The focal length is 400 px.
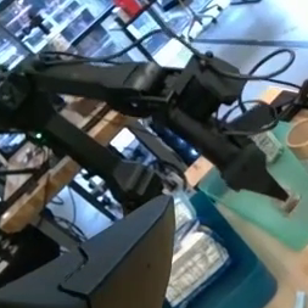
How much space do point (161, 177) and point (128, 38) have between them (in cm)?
342.0

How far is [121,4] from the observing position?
3.909 metres

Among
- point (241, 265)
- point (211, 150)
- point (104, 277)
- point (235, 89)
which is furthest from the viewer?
point (241, 265)

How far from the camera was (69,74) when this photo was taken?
0.586m

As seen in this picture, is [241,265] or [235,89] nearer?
[235,89]

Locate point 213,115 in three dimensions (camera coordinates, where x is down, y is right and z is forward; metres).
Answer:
(-0.052, 0.080, 0.524)

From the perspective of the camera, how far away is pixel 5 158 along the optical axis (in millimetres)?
2692

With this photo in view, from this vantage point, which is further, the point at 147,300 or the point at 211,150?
the point at 211,150

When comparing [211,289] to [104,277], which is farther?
[211,289]

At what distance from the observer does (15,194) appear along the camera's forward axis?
1889 mm

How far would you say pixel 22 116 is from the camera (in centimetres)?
67.0

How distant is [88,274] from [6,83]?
1.977 feet

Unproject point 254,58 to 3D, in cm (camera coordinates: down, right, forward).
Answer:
(-81.8, 86.5, 330.2)

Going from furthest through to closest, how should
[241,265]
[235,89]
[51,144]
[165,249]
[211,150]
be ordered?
[51,144]
[241,265]
[211,150]
[235,89]
[165,249]

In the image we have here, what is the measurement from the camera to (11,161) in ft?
8.189

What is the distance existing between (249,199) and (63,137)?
1.109 feet

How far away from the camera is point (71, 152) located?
0.702 m

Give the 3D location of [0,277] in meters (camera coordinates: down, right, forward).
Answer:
(0.537, -0.644, 1.887)

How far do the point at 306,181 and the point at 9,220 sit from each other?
1.403m

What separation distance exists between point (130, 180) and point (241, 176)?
271 millimetres

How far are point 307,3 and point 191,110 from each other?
3.403 meters

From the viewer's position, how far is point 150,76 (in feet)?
1.776

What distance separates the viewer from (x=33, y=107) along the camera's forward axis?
669 mm
